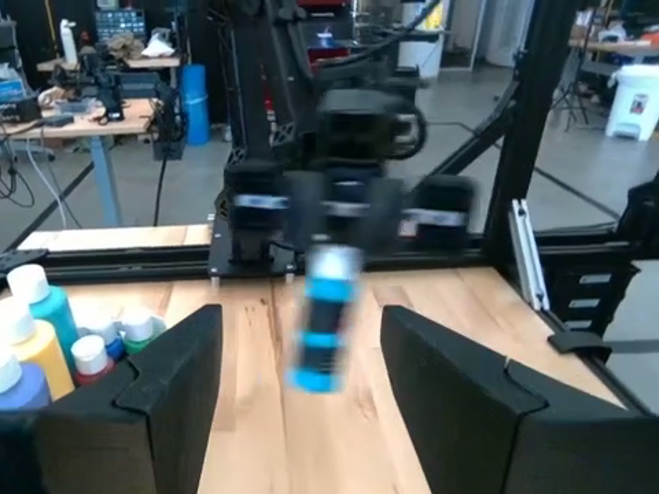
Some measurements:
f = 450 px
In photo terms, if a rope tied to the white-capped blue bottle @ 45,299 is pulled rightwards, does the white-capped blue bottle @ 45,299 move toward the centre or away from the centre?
toward the centre

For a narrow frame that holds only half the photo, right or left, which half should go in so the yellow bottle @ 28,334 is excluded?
right

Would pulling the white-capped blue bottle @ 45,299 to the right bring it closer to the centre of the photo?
yes

